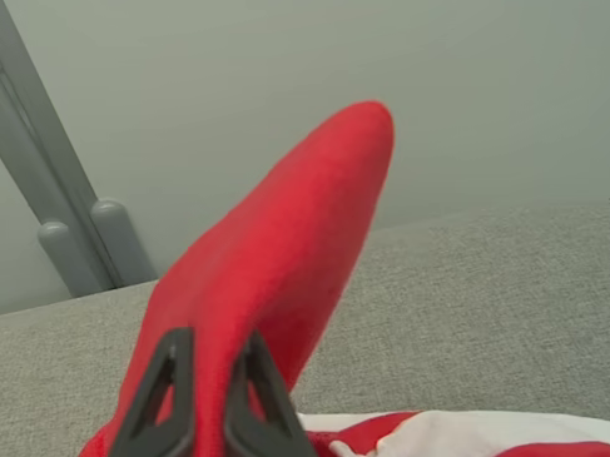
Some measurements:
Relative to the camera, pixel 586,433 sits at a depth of 10.0 inches.
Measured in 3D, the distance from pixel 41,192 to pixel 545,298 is 17.7 inches.
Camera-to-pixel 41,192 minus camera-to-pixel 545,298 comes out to 9.4 inches.
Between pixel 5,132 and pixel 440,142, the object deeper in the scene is pixel 440,142.
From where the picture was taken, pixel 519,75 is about 22.9 inches away.
